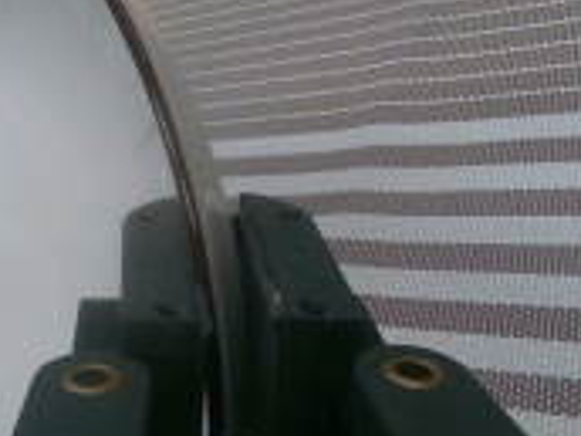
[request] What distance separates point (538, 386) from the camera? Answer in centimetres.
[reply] Estimated at 22.5cm.
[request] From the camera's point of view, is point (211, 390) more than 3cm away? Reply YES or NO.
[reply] YES
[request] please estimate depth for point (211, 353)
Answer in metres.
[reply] I'd estimate 0.080m.
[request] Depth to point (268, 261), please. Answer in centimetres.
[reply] The depth is 8.6cm.
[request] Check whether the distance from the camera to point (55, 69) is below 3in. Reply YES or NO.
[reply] NO
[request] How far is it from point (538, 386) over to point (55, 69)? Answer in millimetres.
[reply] I'd say 161mm.
